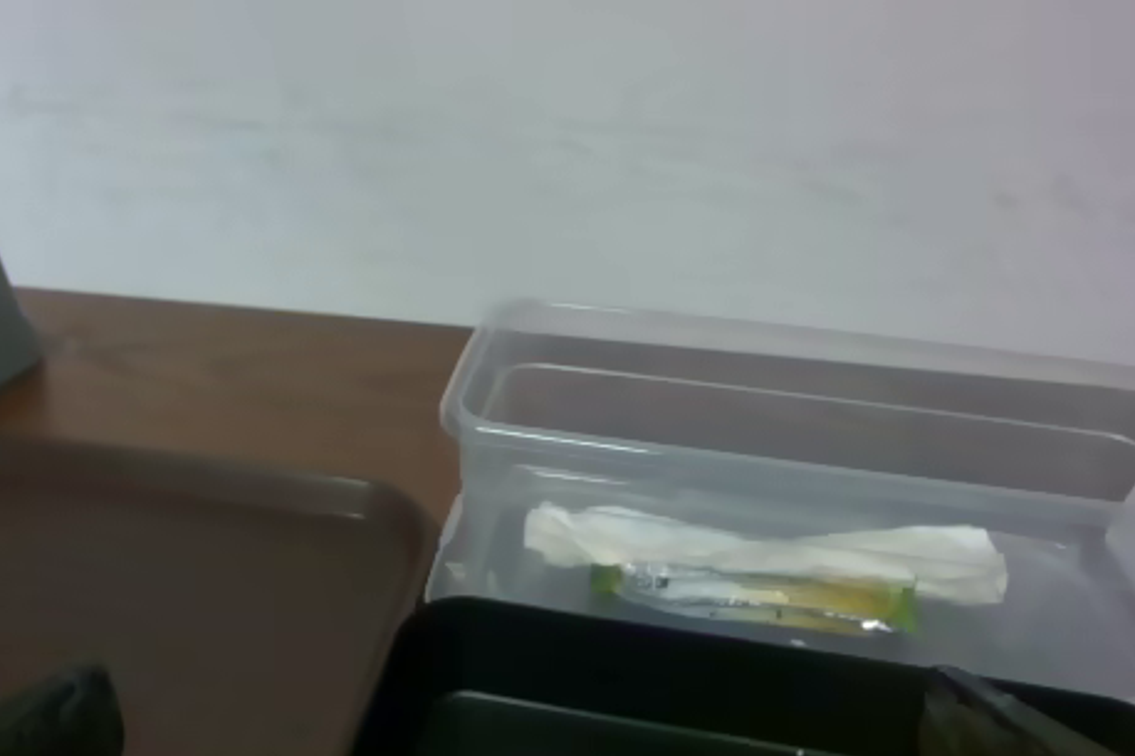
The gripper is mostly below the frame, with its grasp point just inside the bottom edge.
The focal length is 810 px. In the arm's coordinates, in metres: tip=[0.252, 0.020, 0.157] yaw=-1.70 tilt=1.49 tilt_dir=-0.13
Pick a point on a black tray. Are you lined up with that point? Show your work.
Black tray: pixel (592, 752)
Spot straight below the gripper: below the image
Offset right in the image ≈ 0.034 m
Offset up in the image ≈ 0.134 m
Image right, in the arm's axes = (cos(yaw), sin(yaw)) = (cos(-1.70), sin(-1.70)) = (-0.129, -0.992)
Image up, in the arm's axes = (-sin(yaw), cos(yaw)) = (0.992, -0.129)
Move = offset right · image right + offset up · image up = 0.034 · (-0.129, -0.992) + 0.134 · (0.992, -0.129) = (0.129, -0.051) m
Goal = tip + move = (0.252, 0.020) + (0.129, -0.051) = (0.381, -0.031) m
Length of the move = √(0.129² + (-0.051)²) = 0.139 m
Lined up (within 0.02 m)? 0.139 ≥ 0.02, so no
